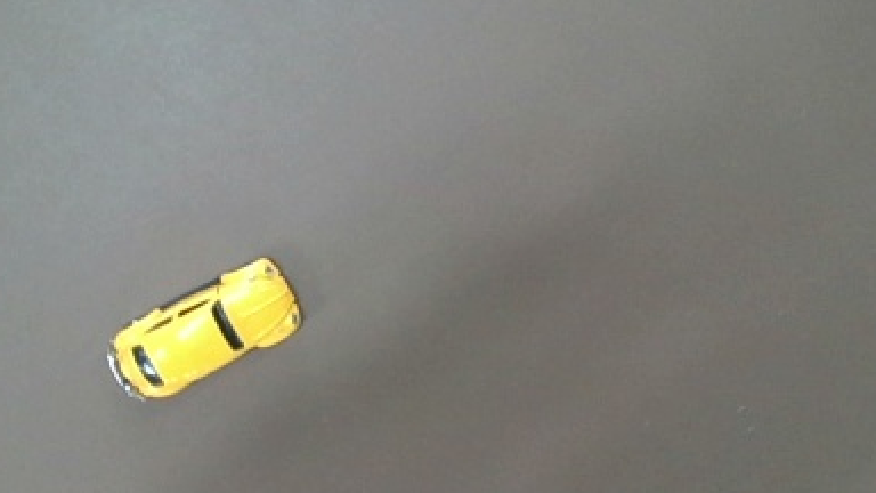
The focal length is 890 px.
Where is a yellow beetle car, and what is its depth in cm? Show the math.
Pixel: (176, 345)
Opposite edges: (117, 375), (291, 289)
Apparent span = √((291 − 117)² + (375 − 289)²) = 194 px
Physical span ≈ 11.0 cm
Distance = focal length × physical span ÷ apparent span = 890 × 11.0 ÷ 194 = 50.5 cm
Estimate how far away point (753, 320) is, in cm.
54.9
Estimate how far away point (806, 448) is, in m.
0.572
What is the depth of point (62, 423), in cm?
52.3
